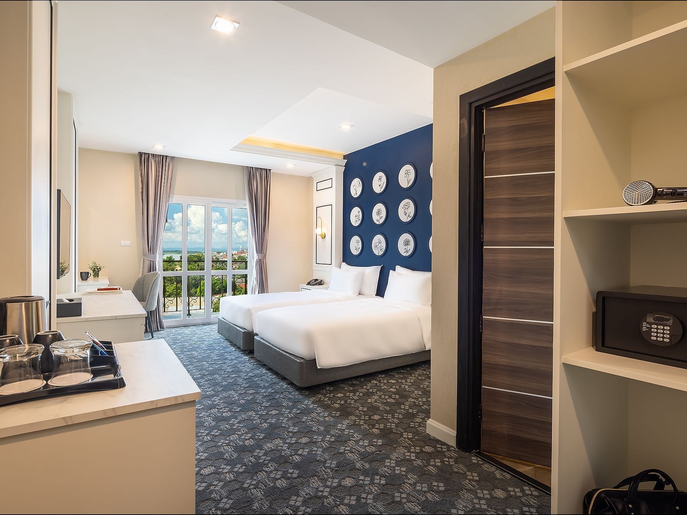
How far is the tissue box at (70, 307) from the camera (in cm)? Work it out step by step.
Edges: (56, 307), (82, 307)
Real size: about 17.3 cm
Apparent size = 82 - 56 = 26 px
Focal length: about 380 px
Distance from the camera = focal length * real size / apparent size = 380 * 17.3 / 26 = 252.8 cm
